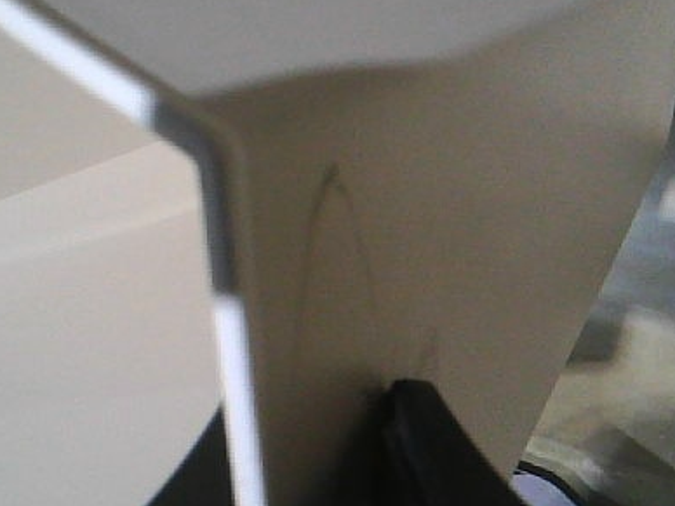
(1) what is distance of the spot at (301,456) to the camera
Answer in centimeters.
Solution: 9 centimeters
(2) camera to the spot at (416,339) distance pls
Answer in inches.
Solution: 5 inches
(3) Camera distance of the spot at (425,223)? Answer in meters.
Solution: 0.11 meters
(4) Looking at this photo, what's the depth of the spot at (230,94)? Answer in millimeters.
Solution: 75 millimeters
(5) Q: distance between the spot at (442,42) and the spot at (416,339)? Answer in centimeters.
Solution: 4 centimeters
